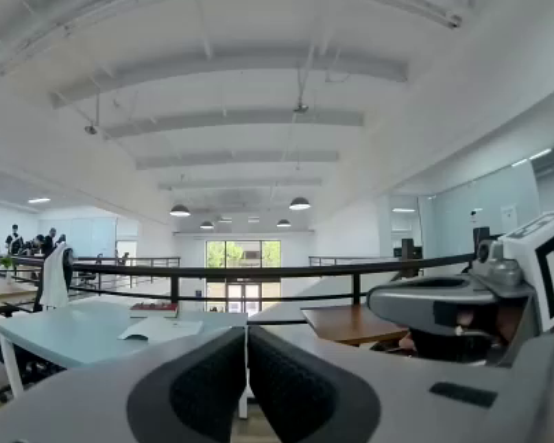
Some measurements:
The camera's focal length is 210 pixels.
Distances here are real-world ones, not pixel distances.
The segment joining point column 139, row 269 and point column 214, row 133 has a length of 13.0 ft.
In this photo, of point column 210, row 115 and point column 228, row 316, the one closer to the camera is point column 228, row 316.
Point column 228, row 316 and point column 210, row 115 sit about 13.4 ft from each other.
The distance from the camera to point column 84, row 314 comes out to 2.7 ft.
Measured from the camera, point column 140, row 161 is 16.6 ft away.
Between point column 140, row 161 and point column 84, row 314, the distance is 18.3 ft.
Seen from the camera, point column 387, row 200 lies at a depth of 15.5 ft.
